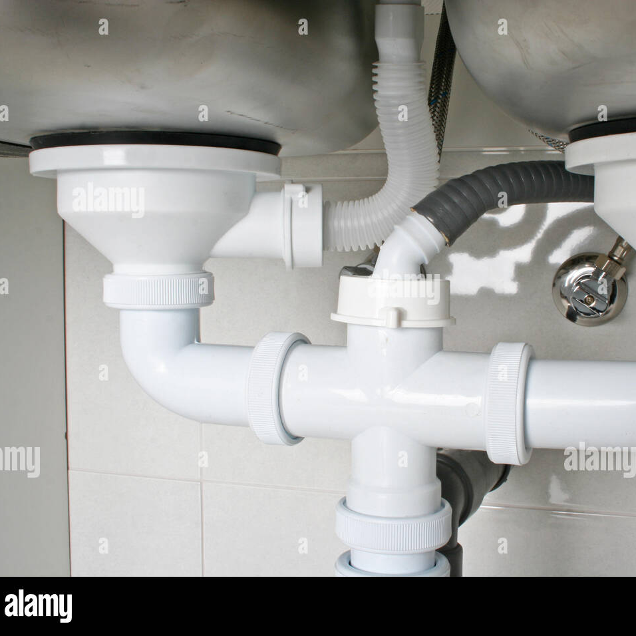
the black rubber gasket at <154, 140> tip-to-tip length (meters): 0.116
